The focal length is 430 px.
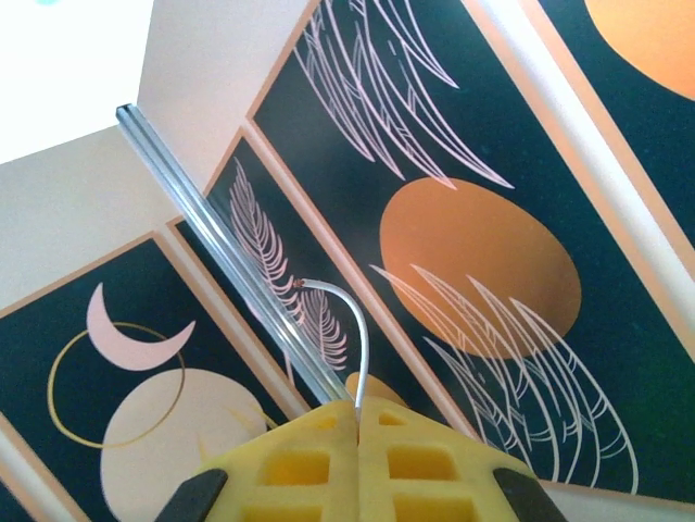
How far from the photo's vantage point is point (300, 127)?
0.513 m

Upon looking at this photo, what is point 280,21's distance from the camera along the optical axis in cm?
44.5

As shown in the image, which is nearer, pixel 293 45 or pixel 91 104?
pixel 293 45

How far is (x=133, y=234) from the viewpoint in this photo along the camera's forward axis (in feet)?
2.396

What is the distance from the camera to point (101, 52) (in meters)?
0.621

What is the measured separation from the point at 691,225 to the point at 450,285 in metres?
0.231

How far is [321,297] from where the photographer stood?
2.274ft

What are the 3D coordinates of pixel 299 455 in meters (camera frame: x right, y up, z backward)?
(-0.008, -0.031, -0.071)

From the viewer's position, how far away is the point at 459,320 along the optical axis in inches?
19.95

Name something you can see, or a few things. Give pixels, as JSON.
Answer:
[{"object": "cable", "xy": [364, 337]}]

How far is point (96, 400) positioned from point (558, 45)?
0.723m

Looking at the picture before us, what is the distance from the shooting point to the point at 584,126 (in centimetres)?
30.9

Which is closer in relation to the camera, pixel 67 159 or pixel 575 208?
pixel 575 208

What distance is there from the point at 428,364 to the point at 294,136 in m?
0.353

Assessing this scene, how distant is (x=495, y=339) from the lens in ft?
1.590

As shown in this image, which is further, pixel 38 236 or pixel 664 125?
pixel 38 236

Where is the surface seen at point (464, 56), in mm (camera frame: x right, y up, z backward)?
(93, 167, -339)

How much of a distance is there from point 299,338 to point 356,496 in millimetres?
758
